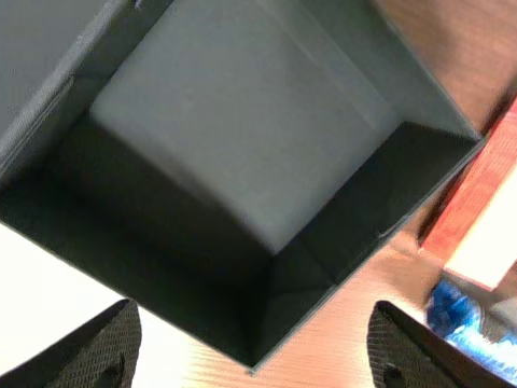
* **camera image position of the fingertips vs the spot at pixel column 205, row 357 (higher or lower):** higher
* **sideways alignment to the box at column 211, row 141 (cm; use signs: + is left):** 2.8
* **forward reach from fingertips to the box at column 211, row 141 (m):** 0.169
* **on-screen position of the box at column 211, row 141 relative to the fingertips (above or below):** above
